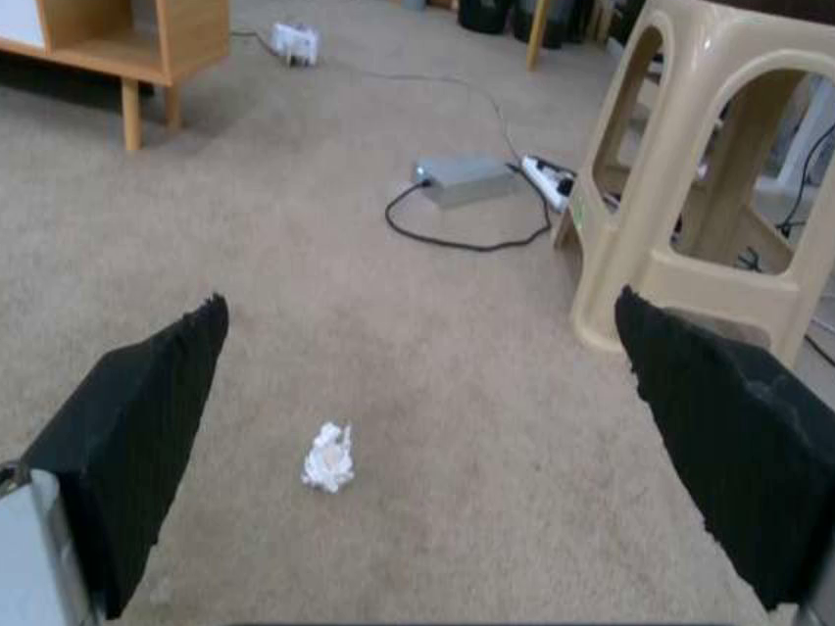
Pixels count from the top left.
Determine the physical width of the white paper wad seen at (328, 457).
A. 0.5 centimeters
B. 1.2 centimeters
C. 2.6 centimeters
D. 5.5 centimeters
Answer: D
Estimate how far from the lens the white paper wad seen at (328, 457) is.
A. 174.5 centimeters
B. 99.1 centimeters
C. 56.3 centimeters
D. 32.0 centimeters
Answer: C
